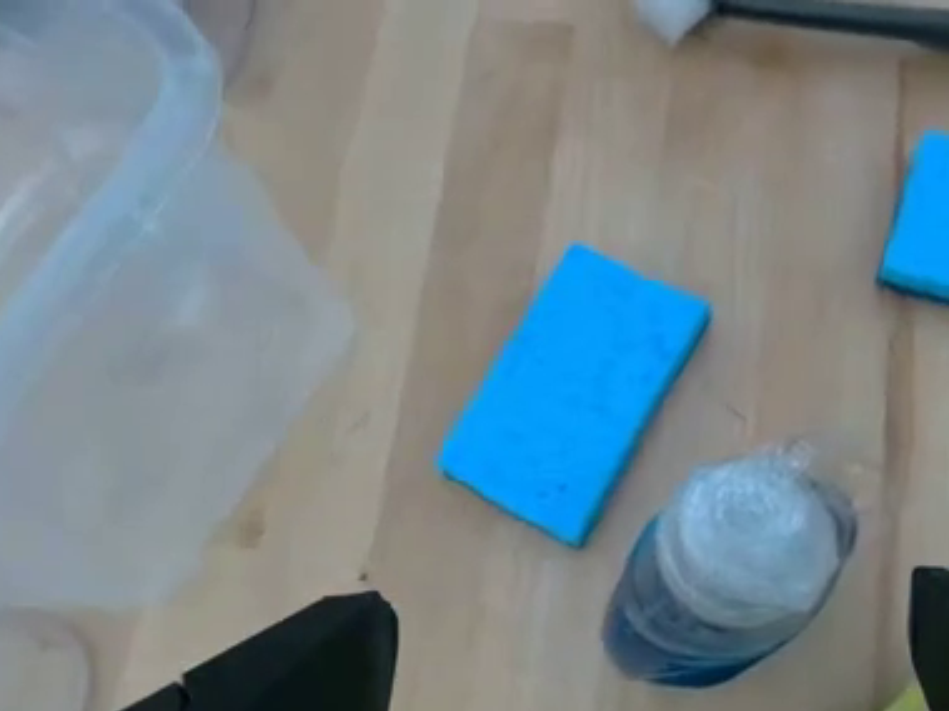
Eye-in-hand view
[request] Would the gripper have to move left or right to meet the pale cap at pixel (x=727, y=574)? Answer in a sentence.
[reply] To reach the pale cap at pixel (x=727, y=574), the hand has to go right.
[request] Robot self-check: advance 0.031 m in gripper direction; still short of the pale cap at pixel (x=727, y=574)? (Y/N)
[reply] N
